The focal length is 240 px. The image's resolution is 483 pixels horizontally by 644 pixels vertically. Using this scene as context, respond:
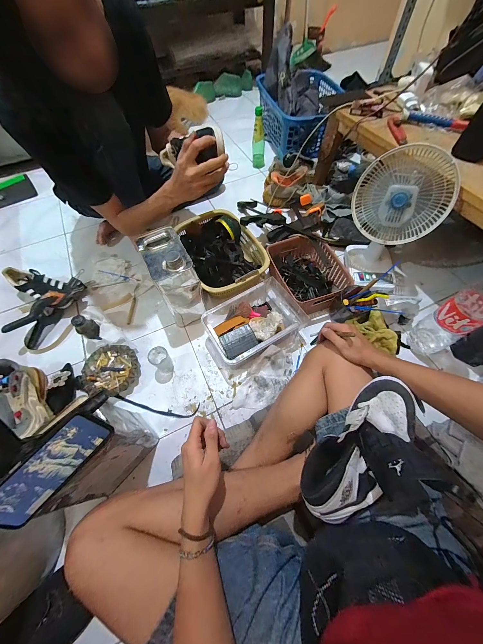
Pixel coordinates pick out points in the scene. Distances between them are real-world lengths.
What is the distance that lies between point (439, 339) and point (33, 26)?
1.00 metres

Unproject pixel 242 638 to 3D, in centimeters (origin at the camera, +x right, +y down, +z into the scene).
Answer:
(0.2, 43.6, 33.1)

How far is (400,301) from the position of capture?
2.100ft

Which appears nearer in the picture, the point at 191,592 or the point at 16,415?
the point at 191,592

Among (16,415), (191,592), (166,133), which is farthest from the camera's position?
(166,133)

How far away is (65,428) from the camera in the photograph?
1.126ft

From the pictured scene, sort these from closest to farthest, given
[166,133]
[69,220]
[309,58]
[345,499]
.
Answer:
[345,499] < [166,133] < [69,220] < [309,58]

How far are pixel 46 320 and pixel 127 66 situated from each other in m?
0.72

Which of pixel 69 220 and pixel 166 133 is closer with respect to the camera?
pixel 166 133

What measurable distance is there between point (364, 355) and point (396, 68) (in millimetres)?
1520

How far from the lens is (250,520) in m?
0.43

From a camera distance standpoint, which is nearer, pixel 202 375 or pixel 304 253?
pixel 202 375

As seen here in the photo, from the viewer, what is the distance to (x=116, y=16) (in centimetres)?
50.2

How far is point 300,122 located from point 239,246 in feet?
2.12

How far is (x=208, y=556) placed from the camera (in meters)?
0.34

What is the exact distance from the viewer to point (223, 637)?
30.4 cm

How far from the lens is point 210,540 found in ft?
1.15

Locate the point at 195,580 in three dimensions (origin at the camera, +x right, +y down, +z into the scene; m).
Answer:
(-0.060, 0.338, 0.315)

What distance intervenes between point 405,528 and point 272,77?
5.390 feet

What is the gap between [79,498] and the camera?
44.9 cm

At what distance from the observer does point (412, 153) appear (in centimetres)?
58.5

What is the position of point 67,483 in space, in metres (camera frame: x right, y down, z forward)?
(-0.272, 0.252, 0.374)

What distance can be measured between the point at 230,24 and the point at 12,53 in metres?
1.77
